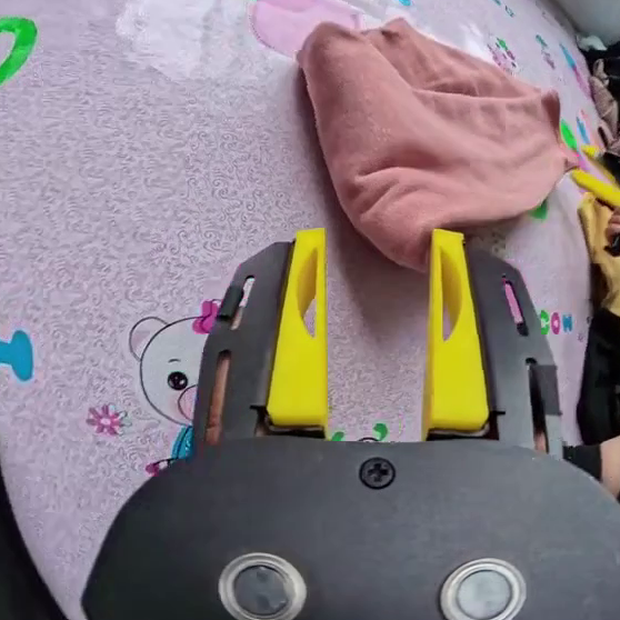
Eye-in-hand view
what depth is the spot at pixel (556, 3) at
(in centimetres) Digits only.
76.2

How much further away from here is the spot at pixel (593, 382) than the spot at pixel (267, 207) in centimetres? Digits only.
27.1

the spot at pixel (215, 176) further from lens than the spot at pixel (565, 60)
No

What's the range from the camera to the spot at pixel (168, 116) in centimetres? Digits only.
24.0

the depth at the spot at pixel (588, 388) in centimetres? Digits only.
55.4

